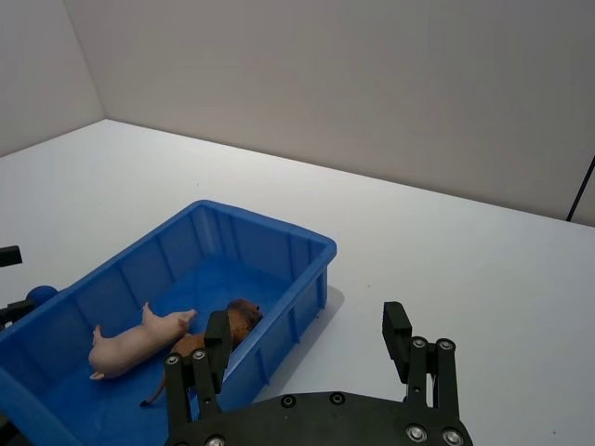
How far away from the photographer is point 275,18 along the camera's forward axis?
516 mm

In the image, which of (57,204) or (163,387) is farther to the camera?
(57,204)

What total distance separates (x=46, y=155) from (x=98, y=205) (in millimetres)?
274

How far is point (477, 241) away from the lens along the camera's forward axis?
426 millimetres

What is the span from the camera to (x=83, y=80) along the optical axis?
81.0 centimetres

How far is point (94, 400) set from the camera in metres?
0.297

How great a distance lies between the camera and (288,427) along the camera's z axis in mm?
103

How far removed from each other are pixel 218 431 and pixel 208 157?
60.0 centimetres

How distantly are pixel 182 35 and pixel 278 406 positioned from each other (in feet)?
2.172

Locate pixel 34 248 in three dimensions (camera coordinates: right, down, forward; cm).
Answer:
(-34.5, 3.3, 47.9)

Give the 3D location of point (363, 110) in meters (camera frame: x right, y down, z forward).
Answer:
(0.096, -0.161, 0.519)

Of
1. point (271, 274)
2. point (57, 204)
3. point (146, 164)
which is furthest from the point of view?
point (146, 164)

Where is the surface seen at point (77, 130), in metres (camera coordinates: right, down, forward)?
(-0.492, -0.209, 0.818)

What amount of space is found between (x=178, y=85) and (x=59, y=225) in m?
0.334

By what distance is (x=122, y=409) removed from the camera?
290 mm

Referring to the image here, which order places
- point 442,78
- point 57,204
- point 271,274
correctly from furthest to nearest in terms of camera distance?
point 57,204 > point 442,78 > point 271,274

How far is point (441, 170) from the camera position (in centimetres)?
50.5

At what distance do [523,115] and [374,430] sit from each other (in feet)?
1.424

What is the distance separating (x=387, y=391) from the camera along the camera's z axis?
0.956 ft

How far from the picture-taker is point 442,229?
44.8 cm

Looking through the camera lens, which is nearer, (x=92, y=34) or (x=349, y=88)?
(x=349, y=88)

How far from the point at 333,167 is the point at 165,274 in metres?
0.327
